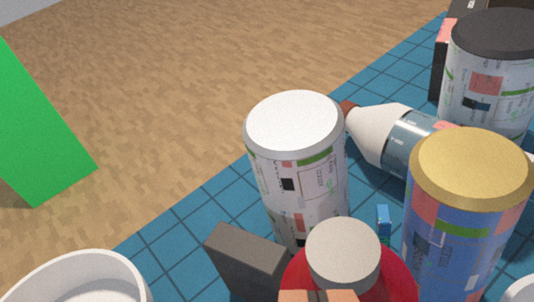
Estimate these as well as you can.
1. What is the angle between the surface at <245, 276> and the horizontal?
Approximately 90 deg.
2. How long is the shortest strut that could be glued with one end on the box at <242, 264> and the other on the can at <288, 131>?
Approximately 0.026m.
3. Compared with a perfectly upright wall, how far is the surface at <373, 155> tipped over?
Approximately 2 deg.
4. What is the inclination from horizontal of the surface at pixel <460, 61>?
Approximately 90 deg.
